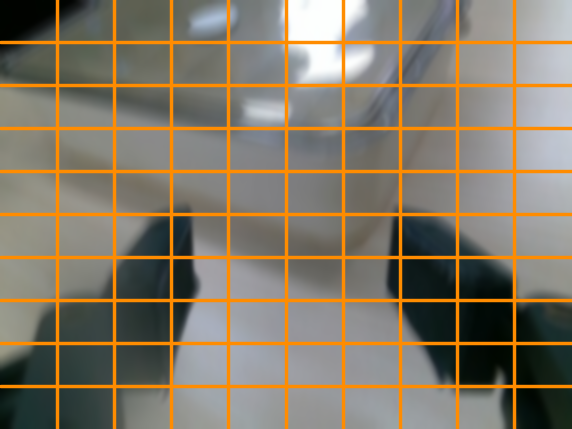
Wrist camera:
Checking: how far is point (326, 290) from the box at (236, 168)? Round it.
Around 8 cm, point to point.
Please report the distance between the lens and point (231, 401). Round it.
Roughly 18 cm from the viewpoint.
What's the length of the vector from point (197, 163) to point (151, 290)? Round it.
The distance is about 16 cm.
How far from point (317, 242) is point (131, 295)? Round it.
I get 17 cm.
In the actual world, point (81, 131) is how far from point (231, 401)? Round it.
The distance is about 21 cm.
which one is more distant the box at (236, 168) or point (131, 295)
That would be the box at (236, 168).
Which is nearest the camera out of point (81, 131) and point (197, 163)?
The closer one is point (197, 163).
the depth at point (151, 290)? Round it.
7 cm from the camera.
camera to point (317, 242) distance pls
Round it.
Close to 23 cm.
